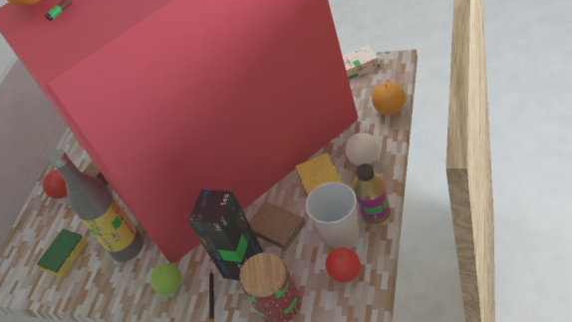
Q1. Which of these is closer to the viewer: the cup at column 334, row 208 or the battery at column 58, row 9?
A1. the battery

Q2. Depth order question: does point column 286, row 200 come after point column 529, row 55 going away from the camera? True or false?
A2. false

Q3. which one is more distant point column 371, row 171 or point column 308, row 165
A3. point column 308, row 165

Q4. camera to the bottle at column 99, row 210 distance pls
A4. 117cm

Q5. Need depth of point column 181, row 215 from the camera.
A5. 120cm

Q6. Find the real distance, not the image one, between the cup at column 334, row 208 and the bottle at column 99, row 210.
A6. 45cm

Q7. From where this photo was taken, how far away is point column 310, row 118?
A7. 129cm

